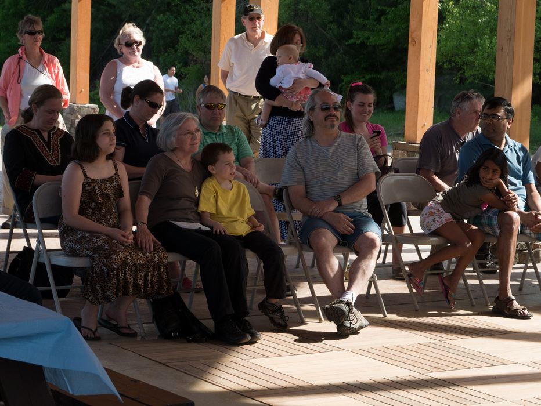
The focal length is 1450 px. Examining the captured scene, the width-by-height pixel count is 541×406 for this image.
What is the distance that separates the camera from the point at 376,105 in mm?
51741

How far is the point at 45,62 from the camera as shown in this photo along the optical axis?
13.8 m

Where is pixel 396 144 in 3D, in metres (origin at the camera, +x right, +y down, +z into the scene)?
(1.36, -0.63, 15.60)

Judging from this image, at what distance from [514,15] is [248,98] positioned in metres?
2.60

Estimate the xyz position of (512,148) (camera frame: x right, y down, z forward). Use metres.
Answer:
(1.70, -0.39, 10.21)

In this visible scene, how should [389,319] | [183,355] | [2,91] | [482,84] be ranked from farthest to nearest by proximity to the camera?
1. [482,84]
2. [2,91]
3. [389,319]
4. [183,355]

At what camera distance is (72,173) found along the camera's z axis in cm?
805

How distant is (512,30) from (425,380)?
5.84 m

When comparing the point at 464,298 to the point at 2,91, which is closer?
the point at 464,298

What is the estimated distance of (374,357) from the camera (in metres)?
7.55

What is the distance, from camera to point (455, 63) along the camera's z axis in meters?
50.6

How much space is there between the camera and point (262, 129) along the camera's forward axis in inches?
519

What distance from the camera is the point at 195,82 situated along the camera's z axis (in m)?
54.7

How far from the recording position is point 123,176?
8430mm

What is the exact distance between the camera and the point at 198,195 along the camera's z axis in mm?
8872

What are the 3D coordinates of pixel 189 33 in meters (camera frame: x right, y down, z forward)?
(-3.09, -6.49, 55.38)

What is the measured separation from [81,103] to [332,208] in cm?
1515

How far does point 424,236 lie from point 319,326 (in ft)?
4.22

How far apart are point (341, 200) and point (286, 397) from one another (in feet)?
9.65

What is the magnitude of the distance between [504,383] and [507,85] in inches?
228

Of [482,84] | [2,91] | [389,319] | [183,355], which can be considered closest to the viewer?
[183,355]

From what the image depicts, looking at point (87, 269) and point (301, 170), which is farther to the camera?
point (301, 170)

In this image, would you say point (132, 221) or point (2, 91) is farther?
point (2, 91)
